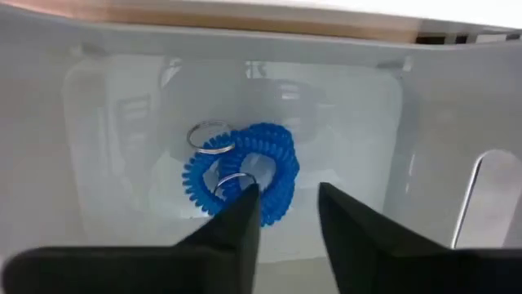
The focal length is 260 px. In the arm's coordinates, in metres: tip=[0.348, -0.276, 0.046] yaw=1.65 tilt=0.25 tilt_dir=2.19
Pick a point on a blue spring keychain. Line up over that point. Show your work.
Blue spring keychain: pixel (263, 139)
Spot straight below the gripper: (272, 173)
Offset right in the image: about -0.005 m
Offset up in the image: about 0.017 m
Image right, in the arm's axes = (cos(yaw), sin(yaw)) = (cos(1.65), sin(1.65)) = (-0.079, 0.997)
Image up, in the arm's axes = (-sin(yaw), cos(yaw)) = (-0.997, -0.079)
Move = offset right * image right + offset up * image up = -0.005 * (-0.079, 0.997) + 0.017 * (-0.997, -0.079) = (-0.017, -0.006) m
Target = tip + move = (0.348, -0.276) + (-0.017, -0.006) = (0.331, -0.282) m
Distance to move = sqrt((-0.017)^2 + (-0.006)^2) = 0.018 m
Lined up before moving (within 0.02 m)? 0.018 < 0.02, so yes
